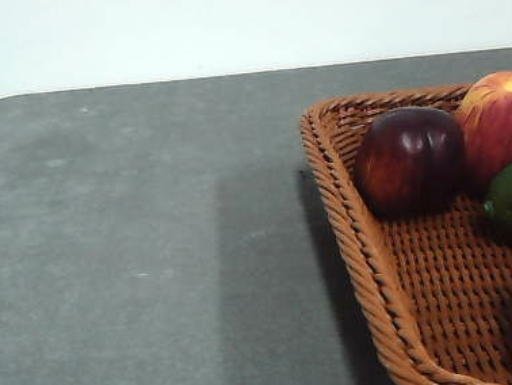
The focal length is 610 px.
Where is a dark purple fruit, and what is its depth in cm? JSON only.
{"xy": [411, 160], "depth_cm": 34.2}
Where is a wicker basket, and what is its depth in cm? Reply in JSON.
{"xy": [415, 350], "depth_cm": 20.9}
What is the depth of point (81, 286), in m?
0.37
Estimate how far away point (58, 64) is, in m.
0.70
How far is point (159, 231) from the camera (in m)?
0.42
